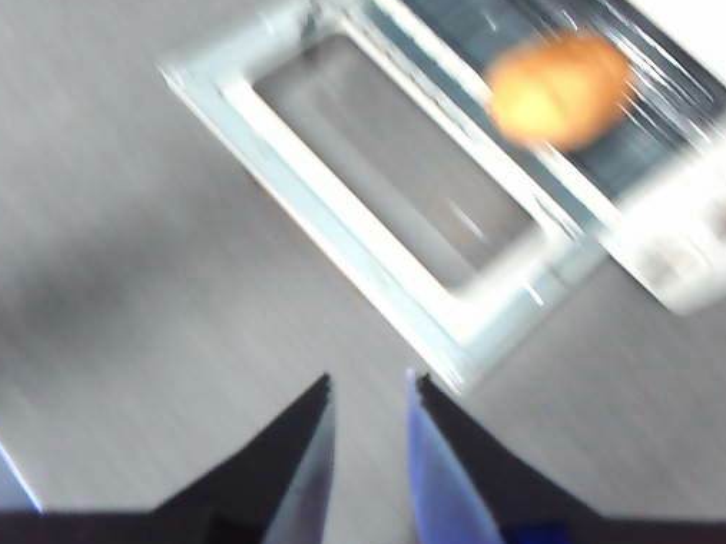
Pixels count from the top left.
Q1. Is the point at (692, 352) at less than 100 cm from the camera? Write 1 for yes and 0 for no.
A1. 1

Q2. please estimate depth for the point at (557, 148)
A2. Approximately 42.0 cm.

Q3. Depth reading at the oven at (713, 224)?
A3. Approximately 34.1 cm.

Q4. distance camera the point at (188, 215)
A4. Approximately 43.7 cm.

